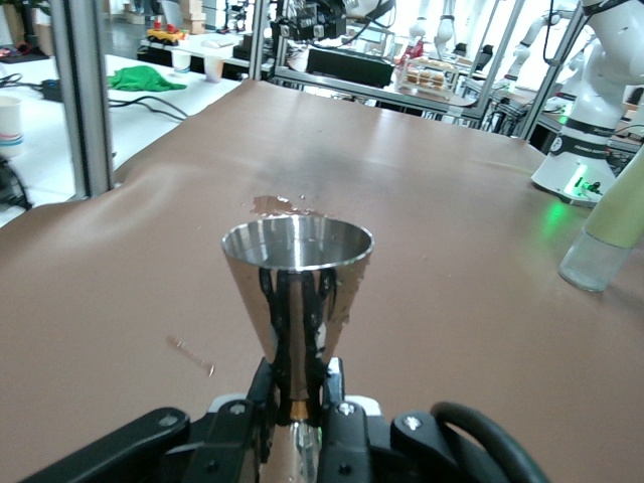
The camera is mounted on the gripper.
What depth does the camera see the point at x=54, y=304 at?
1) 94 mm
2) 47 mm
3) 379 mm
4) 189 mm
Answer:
3) 379 mm
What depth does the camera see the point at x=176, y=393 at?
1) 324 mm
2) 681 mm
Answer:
1) 324 mm
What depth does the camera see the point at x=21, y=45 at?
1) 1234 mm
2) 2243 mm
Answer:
1) 1234 mm
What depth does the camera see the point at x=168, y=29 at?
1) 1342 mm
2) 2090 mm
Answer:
2) 2090 mm
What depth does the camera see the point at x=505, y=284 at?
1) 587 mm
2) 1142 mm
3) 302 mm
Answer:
1) 587 mm
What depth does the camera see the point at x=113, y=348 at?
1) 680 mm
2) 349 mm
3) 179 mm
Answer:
2) 349 mm
